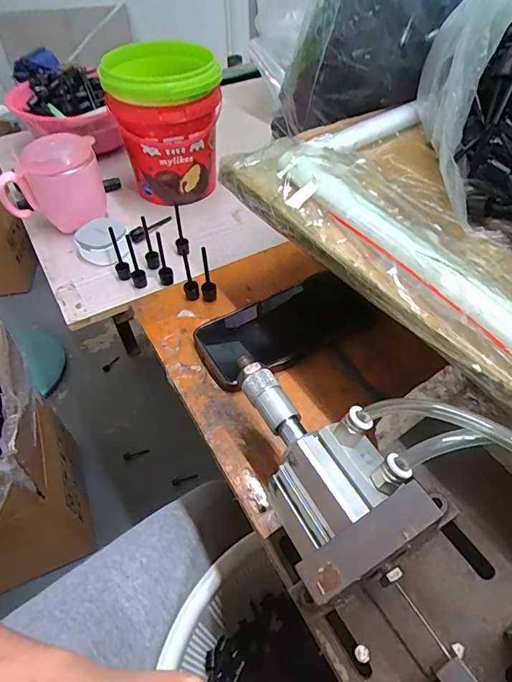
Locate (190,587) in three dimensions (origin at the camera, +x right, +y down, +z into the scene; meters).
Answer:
(-0.066, 0.248, 0.429)

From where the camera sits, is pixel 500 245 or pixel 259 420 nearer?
pixel 500 245

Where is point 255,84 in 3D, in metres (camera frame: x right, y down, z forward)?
(-0.001, -0.510, 0.847)

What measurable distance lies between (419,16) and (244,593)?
605 mm

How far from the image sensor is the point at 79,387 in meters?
1.237

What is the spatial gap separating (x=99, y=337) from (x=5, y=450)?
746 millimetres

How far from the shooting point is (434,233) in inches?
10.84

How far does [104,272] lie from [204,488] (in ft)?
0.917

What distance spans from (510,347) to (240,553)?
35.2 cm

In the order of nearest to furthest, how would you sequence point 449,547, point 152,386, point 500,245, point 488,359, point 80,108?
1. point 488,359
2. point 449,547
3. point 500,245
4. point 80,108
5. point 152,386

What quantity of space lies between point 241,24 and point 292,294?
58.81 inches

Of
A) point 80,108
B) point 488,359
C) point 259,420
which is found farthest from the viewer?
point 80,108

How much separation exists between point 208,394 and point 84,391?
0.976 meters

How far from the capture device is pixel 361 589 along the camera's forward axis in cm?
24.7

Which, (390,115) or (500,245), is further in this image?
(390,115)

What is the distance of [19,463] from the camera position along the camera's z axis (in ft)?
2.105

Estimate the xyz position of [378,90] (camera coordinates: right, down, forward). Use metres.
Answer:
(0.121, -0.246, 0.419)

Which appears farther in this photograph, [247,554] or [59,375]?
[59,375]

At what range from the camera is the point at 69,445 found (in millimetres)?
987

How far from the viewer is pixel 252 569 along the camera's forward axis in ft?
1.529

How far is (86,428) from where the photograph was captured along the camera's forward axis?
1149 mm

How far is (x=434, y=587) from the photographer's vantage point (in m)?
0.237

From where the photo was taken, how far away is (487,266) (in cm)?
26.3
